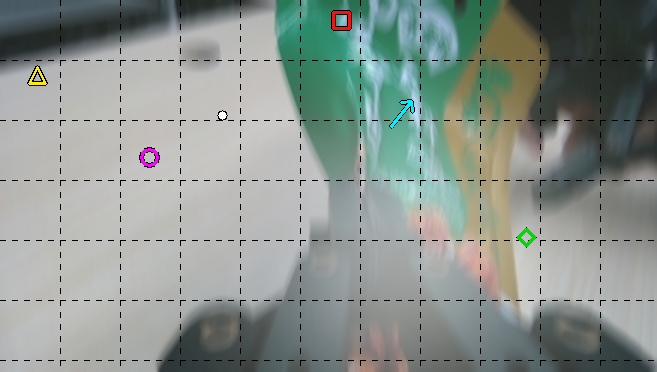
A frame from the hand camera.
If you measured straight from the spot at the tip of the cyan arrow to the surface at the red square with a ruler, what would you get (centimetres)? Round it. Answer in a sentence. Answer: The surface at the red square lies at a distance from the spot at the tip of the cyan arrow of about 5 cm.
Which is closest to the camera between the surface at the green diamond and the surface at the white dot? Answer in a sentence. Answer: Comparing the surface at the green diamond with the surface at the white dot, the nearer to the camera is the surface at the green diamond.
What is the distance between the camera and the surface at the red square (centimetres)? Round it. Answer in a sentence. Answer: The image puts the surface at the red square at a depth of 14 cm.
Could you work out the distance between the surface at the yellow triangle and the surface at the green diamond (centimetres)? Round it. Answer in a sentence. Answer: The 3D distance between the surface at the yellow triangle and the surface at the green diamond comes to 48 cm.
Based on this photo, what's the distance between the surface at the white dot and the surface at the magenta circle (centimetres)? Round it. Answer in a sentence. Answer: The 3D distance between the surface at the white dot and the surface at the magenta circle comes to 8 cm.
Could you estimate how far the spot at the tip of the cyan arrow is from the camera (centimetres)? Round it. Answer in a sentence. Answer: The distance between the lens and the spot at the tip of the cyan arrow is 16 cm.
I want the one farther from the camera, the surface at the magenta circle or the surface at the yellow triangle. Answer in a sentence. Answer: Between the surface at the magenta circle and the surface at the yellow triangle, the more distant from the lens is the surface at the yellow triangle.
